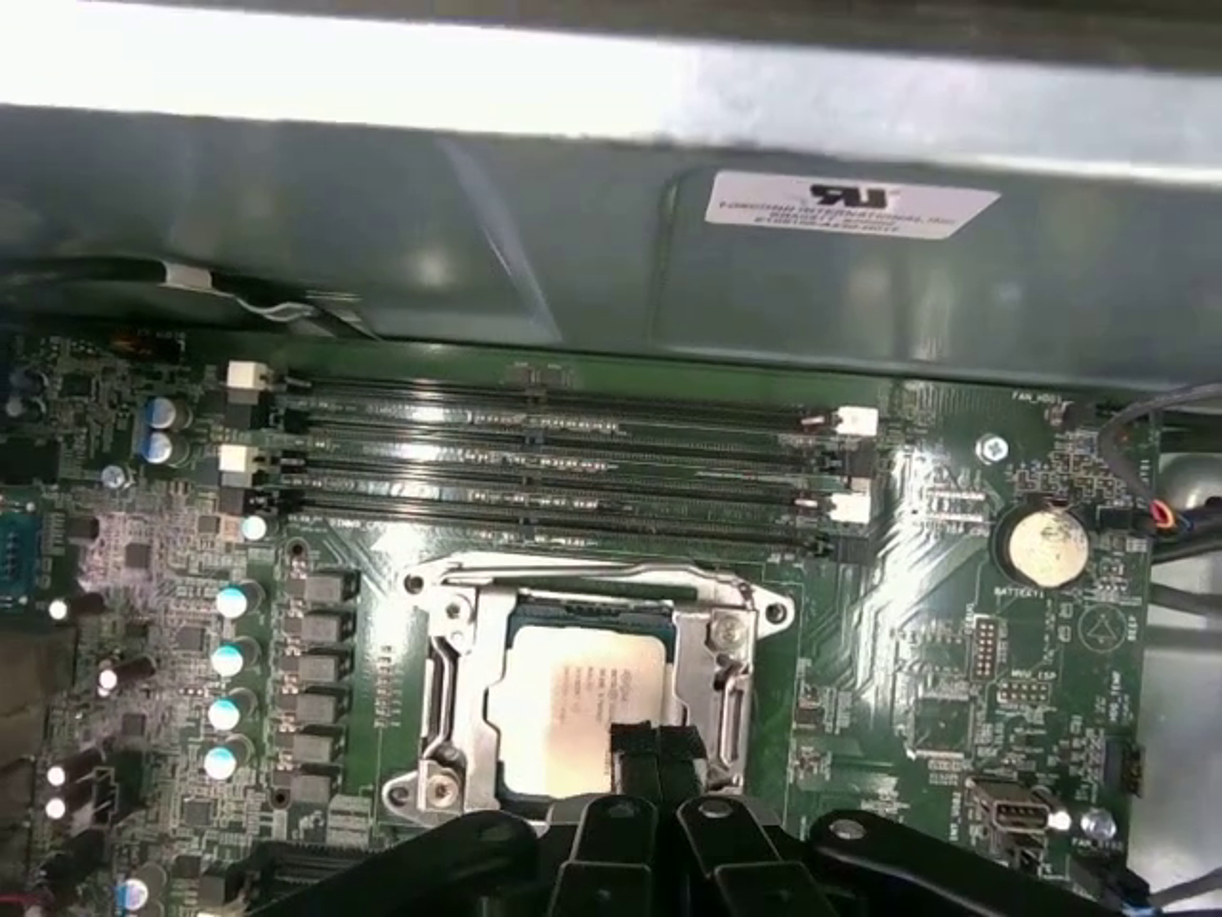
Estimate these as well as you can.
Is the coin battery at <1045, 545> closest to the right or left edge of the photo?
right
To put the green motherboard at <917, 652> at the image centre by turning the camera, should the camera turn left or right?
right
From the viewpoint of someone looking back toward the camera, is the metal-framed socket right of the coin battery at <1045, 545>?
yes
